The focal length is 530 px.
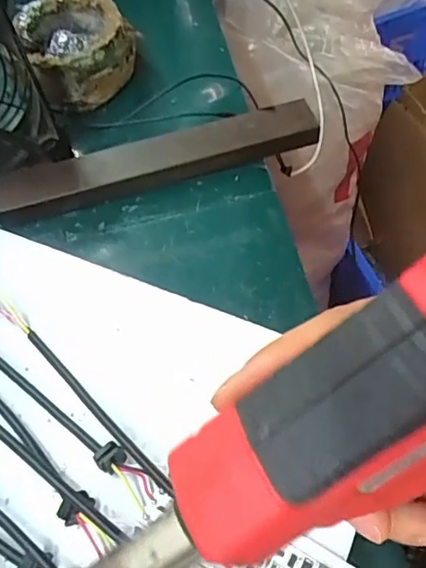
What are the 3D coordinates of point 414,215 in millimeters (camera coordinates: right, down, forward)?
(367, -124, 958)

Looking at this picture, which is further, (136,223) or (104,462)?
(136,223)

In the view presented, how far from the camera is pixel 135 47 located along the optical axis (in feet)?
1.278

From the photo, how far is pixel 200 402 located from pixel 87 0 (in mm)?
313

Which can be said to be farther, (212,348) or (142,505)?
(212,348)

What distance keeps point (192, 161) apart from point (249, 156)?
3.7 centimetres

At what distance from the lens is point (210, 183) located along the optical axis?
1.127 ft

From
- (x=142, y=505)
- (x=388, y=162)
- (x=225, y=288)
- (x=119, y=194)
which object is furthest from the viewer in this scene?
(x=388, y=162)

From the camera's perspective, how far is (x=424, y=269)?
4.13 inches

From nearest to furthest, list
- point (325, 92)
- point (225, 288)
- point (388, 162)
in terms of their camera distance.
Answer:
point (225, 288) < point (325, 92) < point (388, 162)

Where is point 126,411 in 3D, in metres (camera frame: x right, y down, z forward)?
(-0.039, 0.057, 0.239)

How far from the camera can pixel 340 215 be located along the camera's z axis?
80.9 cm

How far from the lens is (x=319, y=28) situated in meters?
0.708

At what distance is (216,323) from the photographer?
0.256 meters

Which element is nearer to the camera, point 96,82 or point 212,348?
point 212,348

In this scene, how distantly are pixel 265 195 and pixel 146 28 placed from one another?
186mm

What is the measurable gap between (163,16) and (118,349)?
30.0 cm

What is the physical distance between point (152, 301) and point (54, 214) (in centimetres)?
11.8

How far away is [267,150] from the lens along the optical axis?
1.132 ft

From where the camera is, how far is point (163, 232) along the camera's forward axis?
330mm

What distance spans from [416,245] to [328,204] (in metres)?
0.322

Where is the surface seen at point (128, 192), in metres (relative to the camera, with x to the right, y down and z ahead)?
(-0.054, -0.058, 0.345)

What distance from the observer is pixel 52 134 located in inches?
13.66
